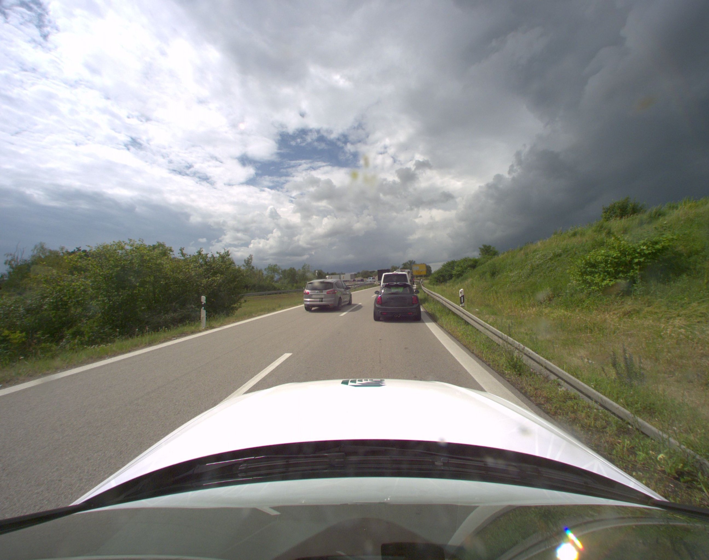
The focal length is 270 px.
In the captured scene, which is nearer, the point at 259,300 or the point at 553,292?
the point at 553,292

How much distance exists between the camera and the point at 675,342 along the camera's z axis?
482cm

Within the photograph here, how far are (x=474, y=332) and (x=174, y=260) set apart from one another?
50.8 ft

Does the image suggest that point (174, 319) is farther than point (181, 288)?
No

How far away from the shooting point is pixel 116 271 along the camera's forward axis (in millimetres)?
11591

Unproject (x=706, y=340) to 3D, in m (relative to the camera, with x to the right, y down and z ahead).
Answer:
(5.91, 1.03, 4.51)

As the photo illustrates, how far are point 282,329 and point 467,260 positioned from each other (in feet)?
151

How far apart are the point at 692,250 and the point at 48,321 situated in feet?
82.2

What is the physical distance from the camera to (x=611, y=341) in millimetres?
5525

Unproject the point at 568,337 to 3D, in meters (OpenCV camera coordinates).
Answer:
(5.01, 1.40, 6.37)

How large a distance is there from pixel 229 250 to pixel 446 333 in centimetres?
1639

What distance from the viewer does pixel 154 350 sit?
20.3 feet

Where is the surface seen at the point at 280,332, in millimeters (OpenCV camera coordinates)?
(-2349, 1598, 7884)

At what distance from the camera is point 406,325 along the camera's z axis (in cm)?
883

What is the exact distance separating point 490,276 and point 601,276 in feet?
42.1

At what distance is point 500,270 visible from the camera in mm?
23325

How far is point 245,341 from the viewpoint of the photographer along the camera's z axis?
271 inches

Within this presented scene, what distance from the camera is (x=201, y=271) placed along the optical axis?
15.7 meters

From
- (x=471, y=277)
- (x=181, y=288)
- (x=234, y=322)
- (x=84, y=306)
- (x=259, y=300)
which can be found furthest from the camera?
(x=259, y=300)

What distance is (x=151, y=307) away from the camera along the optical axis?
14340 mm

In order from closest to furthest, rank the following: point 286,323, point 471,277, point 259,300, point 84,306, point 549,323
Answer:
point 549,323 → point 286,323 → point 84,306 → point 471,277 → point 259,300

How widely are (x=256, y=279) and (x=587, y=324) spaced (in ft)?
196

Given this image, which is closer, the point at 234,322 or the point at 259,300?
the point at 234,322
